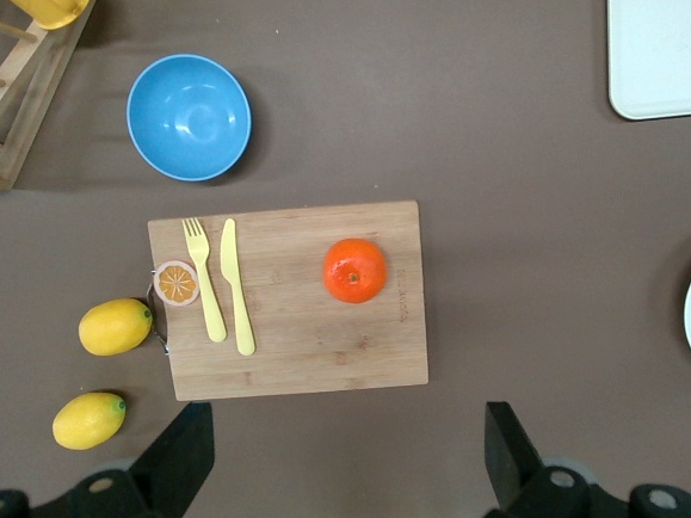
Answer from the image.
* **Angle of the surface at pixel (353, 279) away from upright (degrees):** 85
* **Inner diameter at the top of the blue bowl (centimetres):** 12
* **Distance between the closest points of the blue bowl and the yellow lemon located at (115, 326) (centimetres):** 16
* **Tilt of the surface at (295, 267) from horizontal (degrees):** 2
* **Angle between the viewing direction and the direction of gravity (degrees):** 13
